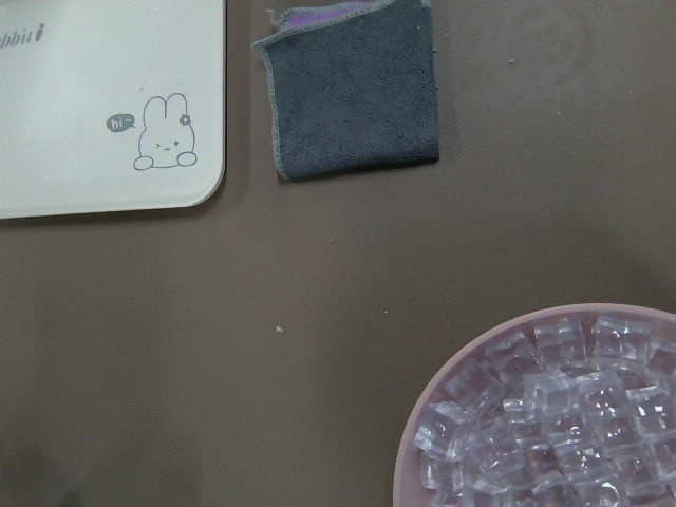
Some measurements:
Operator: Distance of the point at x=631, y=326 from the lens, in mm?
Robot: 242
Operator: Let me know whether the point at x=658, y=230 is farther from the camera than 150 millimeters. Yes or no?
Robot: Yes
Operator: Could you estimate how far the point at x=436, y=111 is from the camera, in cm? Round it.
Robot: 35
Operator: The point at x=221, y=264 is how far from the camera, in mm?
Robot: 392
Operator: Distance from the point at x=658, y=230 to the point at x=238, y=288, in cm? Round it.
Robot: 30
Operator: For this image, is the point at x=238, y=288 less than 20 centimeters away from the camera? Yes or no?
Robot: No
